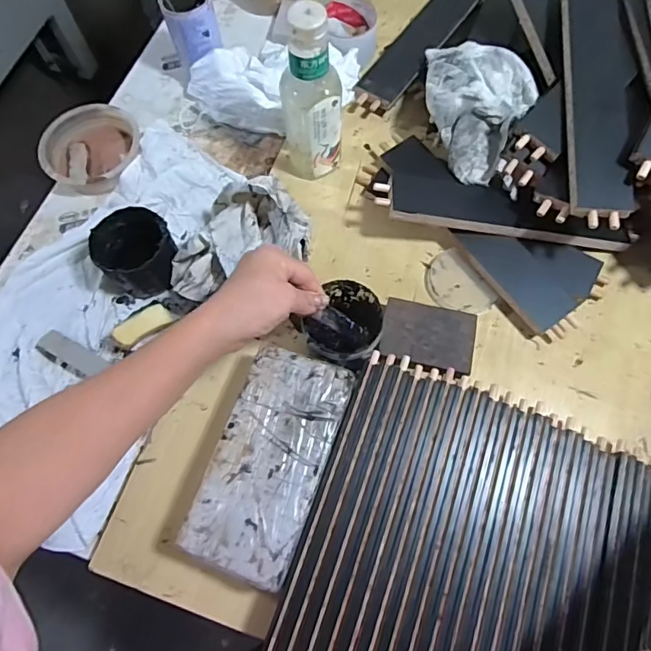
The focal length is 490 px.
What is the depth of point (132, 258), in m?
0.533
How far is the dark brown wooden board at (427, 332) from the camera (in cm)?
52.5
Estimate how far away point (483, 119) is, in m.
0.556
